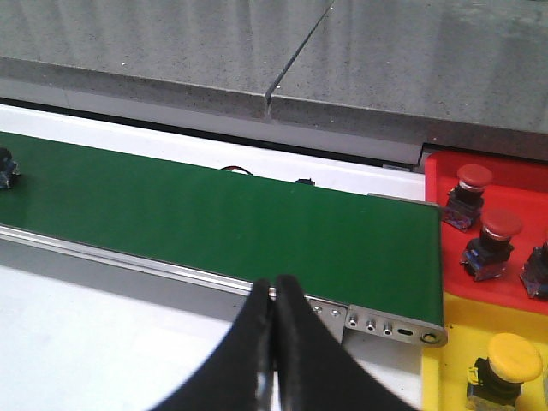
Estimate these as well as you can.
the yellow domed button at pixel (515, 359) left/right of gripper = right
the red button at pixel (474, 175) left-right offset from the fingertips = right 22 centimetres
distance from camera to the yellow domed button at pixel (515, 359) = 31 centimetres
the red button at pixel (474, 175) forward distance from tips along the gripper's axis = 36 centimetres
